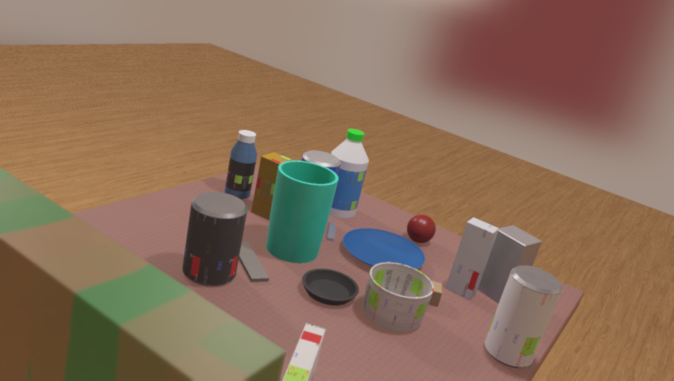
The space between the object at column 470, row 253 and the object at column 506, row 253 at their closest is 1.6cm.
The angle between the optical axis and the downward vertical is 68°.
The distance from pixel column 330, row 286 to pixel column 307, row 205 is 12.2cm.
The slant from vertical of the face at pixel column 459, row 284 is 0°.
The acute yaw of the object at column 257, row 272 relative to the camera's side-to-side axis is 65°.
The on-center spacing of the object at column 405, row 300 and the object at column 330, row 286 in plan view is 9.4cm.
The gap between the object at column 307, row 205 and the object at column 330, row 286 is 3.8cm.
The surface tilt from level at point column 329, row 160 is 2°.
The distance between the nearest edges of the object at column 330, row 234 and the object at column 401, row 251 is 1.8cm.
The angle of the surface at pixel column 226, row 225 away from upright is 0°.
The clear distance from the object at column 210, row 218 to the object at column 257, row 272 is 1.6cm.
